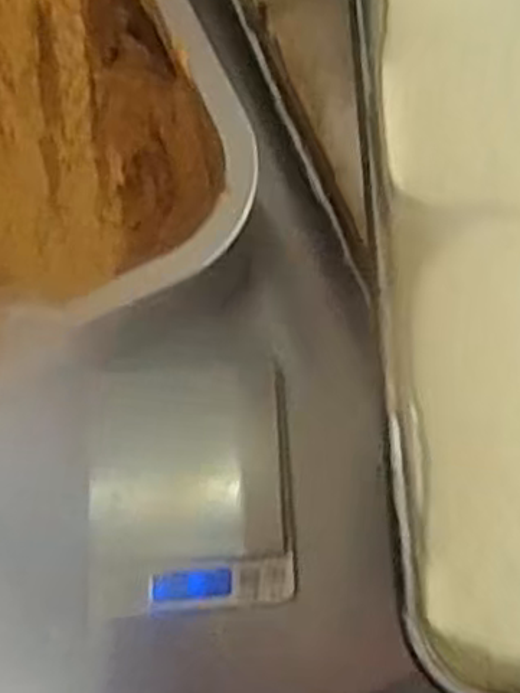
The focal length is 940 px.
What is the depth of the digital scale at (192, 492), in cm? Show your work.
Edge pixels: (192, 367), (192, 610)
Actual size ≈ 12.6 cm
Size in pixels = 610 − 367 = 243 px
Distance = focal length × actual size ÷ size in pixels = 940 × 12.6 ÷ 243 = 48.7 cm
